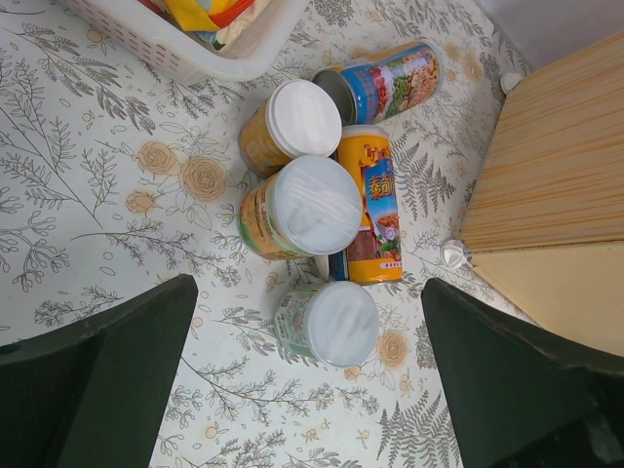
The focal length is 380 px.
Query: Please say if the short can is on the left or right of the tool.
Result: right
Query: Advance the TCP 4 cm along its approach direction: would it remain short of the short can? (Y/N)
Result: Y
